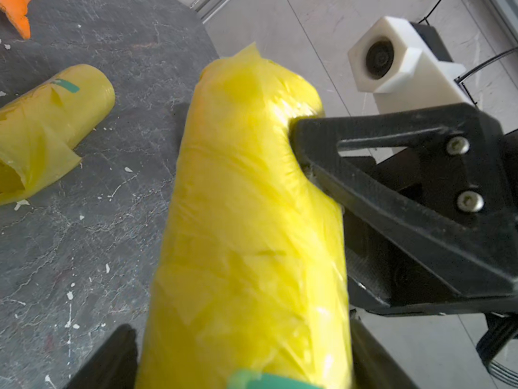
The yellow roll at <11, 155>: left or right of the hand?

left

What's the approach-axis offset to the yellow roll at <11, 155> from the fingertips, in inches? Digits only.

4.4

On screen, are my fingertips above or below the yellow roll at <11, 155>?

below

